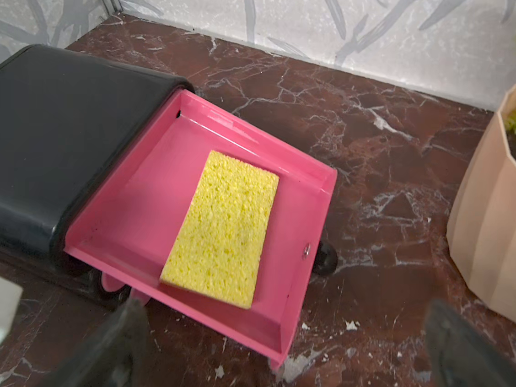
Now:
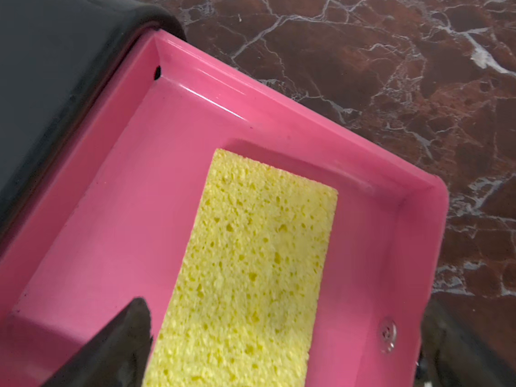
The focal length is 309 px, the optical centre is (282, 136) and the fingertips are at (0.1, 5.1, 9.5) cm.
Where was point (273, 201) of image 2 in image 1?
[241, 178]
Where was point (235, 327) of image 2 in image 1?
[219, 239]
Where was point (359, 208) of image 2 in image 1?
[292, 189]
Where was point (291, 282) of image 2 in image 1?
[250, 220]
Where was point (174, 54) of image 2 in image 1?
[190, 102]
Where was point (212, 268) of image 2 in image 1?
[207, 208]
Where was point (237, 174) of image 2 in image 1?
[222, 163]
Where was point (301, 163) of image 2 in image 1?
[258, 165]
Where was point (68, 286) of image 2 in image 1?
[124, 217]
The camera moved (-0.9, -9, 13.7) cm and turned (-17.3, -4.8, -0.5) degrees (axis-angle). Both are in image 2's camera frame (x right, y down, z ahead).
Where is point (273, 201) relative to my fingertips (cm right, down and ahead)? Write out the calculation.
Match in image 1: (241, 178)
Lens distortion: small
Corrected for the turn = (241, 178) rotated by (17.3, 4.8, 0.5) degrees = (267, 84)
Shift in y = 84 - 201 = -117 px
Pixels from centre = 84 - 136 = -52 px
Depth = (focal length · move down - pixels from centre · move ahead) / shift = (309 · (-9) - (-52) · 13.7) / (-117) = (-2781 - (-712.4)) / (-117) = -2068.6 / (-117) = 17.7 cm
Right of the camera ≈ -0.5 cm
Down from the camera ≈ 3.4 cm
Offset = (right, down, depth) - fingertips = (-0.5, 3.4, 17.7) - (0.1, 5.1, 9.5) = (-0.6, -1.7, 8.2) cm
Between the fingers? no
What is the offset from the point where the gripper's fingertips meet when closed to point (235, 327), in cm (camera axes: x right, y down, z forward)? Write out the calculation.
Match in image 1: (219, 239)
Lens distortion: small
Corrected for the turn = (219, 239) rotated by (17.3, 4.8, 0.5) degrees = (248, 141)
Shift in y = 141 - 327 = -186 px
Pixels from centre = 141 - 136 = 5 px
Depth = (focal length · move down - pixels from centre · move ahead) / shift = (309 · (-9) - 5 · 13.7) / (-186) = (-2781 - 68.5) / (-186) = -2849.5 / (-186) = 15.3 cm
Right of the camera ≈ -2.3 cm
Down from the camera ≈ 8.8 cm
Offset = (right, down, depth) - fingertips = (-2.3, 8.8, 15.3) - (0.1, 5.1, 9.5) = (-2.4, 3.7, 5.8) cm
Between the fingers? no
